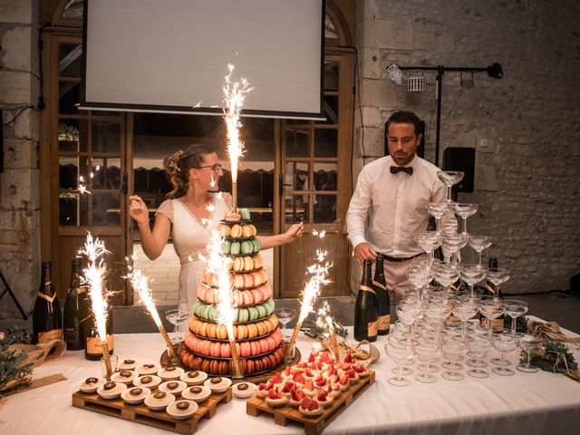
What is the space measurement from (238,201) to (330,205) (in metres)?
8.42

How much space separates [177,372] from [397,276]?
6.33 ft

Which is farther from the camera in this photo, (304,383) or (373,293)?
(373,293)

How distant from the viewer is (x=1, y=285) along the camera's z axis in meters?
4.59

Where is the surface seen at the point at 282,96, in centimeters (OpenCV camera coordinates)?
(-8, -129, 503)

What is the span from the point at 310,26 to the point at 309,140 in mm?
1229

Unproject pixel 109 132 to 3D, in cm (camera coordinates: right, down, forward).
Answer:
(-194, -91, 507)

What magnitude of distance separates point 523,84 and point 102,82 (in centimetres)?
478

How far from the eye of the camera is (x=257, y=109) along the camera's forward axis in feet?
16.4

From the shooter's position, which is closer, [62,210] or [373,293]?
[373,293]

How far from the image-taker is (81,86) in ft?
15.1

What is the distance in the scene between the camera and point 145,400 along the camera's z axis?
1342 mm

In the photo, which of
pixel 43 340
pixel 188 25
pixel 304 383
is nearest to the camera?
pixel 304 383

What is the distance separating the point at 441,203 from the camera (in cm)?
206

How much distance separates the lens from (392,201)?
127 inches

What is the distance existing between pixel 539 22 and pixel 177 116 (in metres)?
12.7

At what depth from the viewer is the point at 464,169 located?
5.22 m

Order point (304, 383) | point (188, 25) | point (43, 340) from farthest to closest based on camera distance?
point (188, 25), point (43, 340), point (304, 383)

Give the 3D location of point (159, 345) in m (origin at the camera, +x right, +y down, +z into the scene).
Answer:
(-0.53, 0.52, 1.93)

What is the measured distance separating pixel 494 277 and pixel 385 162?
5.06 feet

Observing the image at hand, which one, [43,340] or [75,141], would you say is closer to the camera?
[43,340]

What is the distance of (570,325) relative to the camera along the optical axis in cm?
486

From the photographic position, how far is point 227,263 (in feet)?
5.23
